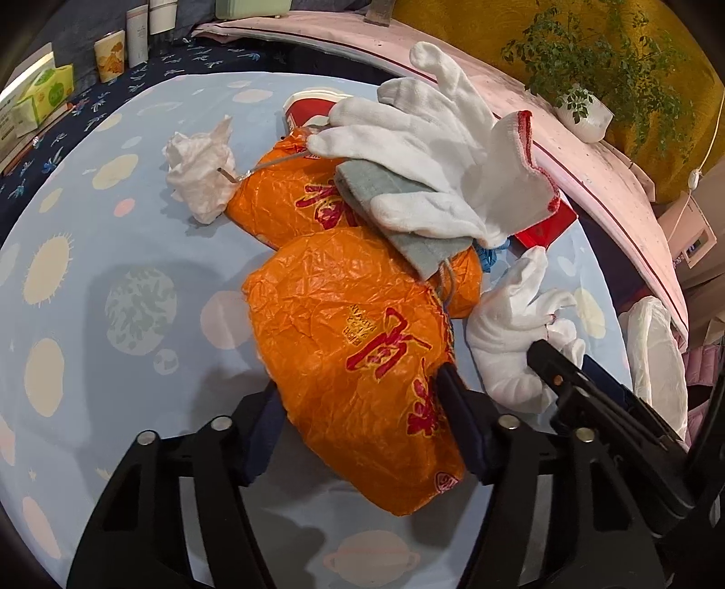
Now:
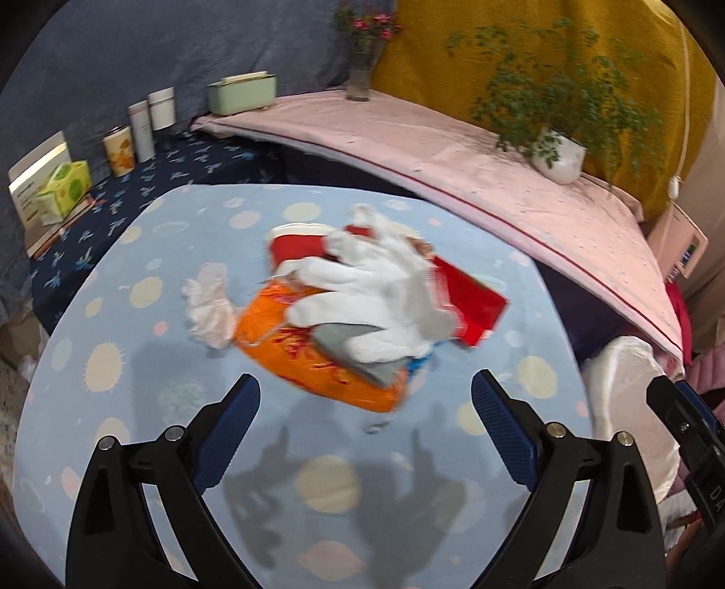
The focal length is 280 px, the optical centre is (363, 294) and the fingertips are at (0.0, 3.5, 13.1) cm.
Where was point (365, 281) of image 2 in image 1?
[424, 132]
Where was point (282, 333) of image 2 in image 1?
[299, 193]
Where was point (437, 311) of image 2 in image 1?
[524, 174]
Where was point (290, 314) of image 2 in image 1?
[316, 142]
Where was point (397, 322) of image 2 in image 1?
[459, 195]
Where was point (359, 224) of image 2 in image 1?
[422, 67]
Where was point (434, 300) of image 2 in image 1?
[524, 155]
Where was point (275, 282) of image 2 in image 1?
[297, 133]
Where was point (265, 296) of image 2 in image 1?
[282, 149]
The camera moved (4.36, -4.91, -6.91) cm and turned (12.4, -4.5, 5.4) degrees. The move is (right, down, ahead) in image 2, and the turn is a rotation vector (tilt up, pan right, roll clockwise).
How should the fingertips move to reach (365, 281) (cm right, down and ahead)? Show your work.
Match in image 1: (424, 132)
Lens distortion: too large to triangulate
Depth by eye ≈ 21.9 cm
Right of the camera = (x - centre x) * depth / focal length = (365 - 363) * 21.9 / 280 = 0.2 cm
Down from the camera = (y - centre y) * depth / focal length = (281 - 294) * 21.9 / 280 = -1.0 cm
Offset = (right, down, depth) - fingertips = (0.2, -1.0, 21.9) - (0.0, 3.5, 13.1) = (0.2, -4.5, 8.8) cm
Between the fingers? no
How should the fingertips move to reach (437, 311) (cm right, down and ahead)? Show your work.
Match in image 1: (524, 174)
Lens distortion: too large to triangulate
Depth by eye ≈ 19.4 cm
Right of the camera = (x - centre x) * depth / focal length = (437 - 363) * 19.4 / 280 = 5.1 cm
Down from the camera = (y - centre y) * depth / focal length = (311 - 294) * 19.4 / 280 = 1.2 cm
Offset = (right, down, depth) - fingertips = (5.1, 1.2, 19.4) - (0.0, 3.5, 13.1) = (5.1, -2.3, 6.3) cm
Between the fingers? no
